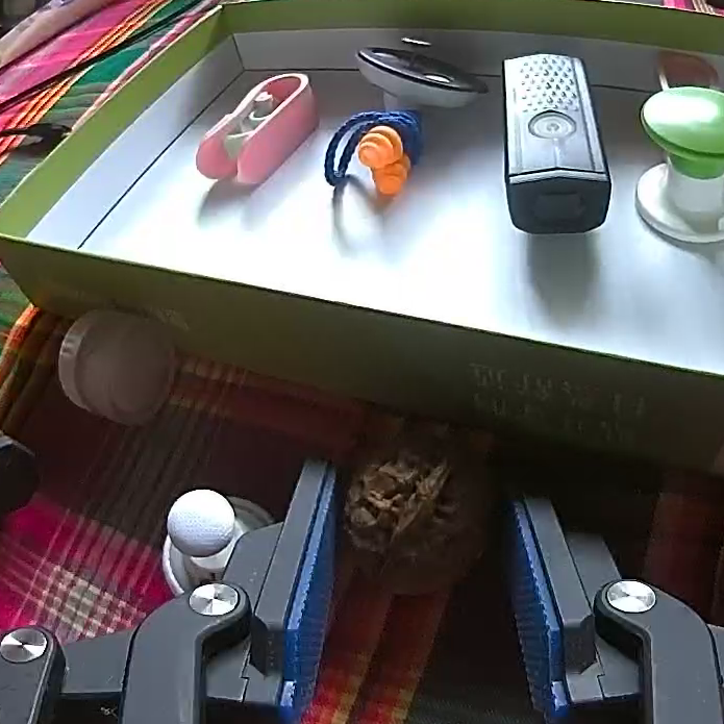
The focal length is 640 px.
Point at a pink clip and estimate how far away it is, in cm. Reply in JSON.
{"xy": [247, 145], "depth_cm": 19.7}
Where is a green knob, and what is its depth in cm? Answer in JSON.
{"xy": [704, 131], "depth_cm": 14.4}
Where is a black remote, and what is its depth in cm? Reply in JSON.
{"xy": [553, 145], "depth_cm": 16.2}
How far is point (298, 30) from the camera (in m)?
0.242
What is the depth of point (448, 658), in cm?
10.9
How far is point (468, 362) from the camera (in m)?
0.118
